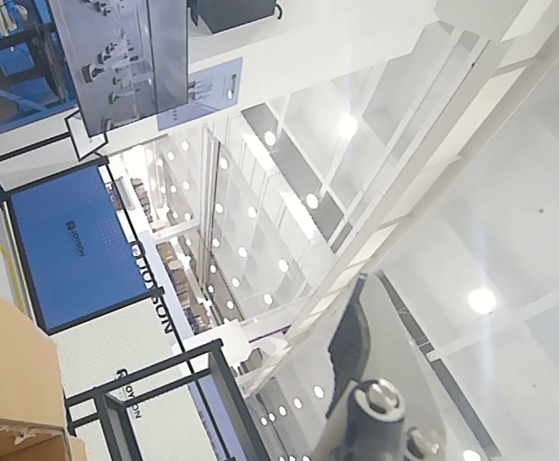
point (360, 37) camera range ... 4.19 metres
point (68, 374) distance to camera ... 2.93 metres
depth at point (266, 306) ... 6.85 metres
